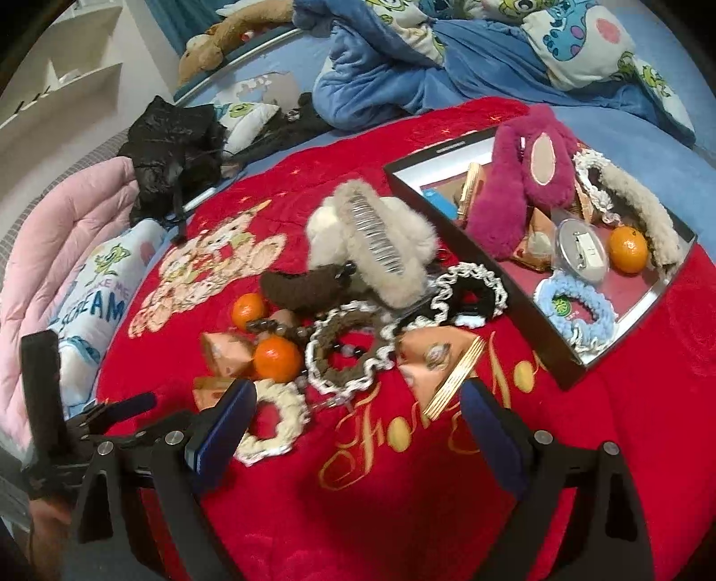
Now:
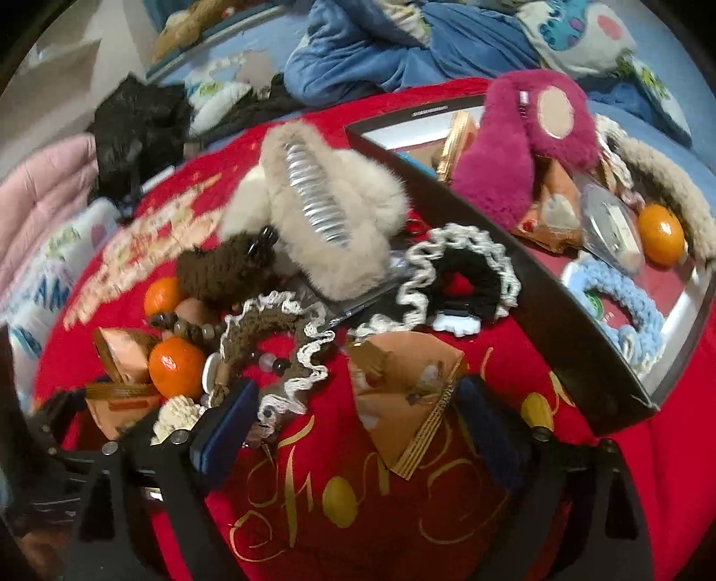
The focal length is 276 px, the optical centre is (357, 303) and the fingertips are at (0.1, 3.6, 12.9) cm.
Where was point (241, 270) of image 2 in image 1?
[333, 289]
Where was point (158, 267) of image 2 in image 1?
[230, 284]
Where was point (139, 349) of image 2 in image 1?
[243, 347]
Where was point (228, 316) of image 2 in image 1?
[317, 321]
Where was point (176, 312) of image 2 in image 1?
[274, 319]
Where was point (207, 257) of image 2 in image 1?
[298, 279]
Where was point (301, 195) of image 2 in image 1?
[367, 238]
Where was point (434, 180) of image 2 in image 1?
[454, 224]
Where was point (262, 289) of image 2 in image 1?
[341, 302]
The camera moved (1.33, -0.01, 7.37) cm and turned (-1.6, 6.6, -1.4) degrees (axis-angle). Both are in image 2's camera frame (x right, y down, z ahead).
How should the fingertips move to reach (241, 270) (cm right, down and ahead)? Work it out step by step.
Same point in image 1: (333, 289)
Lens distortion: too large to triangulate
Depth ~ 12.2 cm
Right of the camera ~ -5.4 cm
Down from the camera ~ -1.6 cm
From the fingertips = (right, down, depth) - fingertips = (-5.4, -1.6, 12.2) - (0.1, 3.6, 12.9) = (-5.5, -5.2, -0.7) cm
If I closed now, would that point be between the fingertips? no
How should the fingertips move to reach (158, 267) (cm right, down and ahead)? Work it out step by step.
Same point in image 1: (230, 284)
Lens distortion: too large to triangulate
Depth ~ 24.4 cm
Right of the camera ~ -21.8 cm
Down from the camera ~ -3.9 cm
From the fingertips = (right, down, depth) - fingertips = (-21.8, -3.9, 24.4) - (0.1, 3.6, 12.9) = (-21.9, -7.5, 11.5) cm
If I closed now, would that point be between the fingertips? no
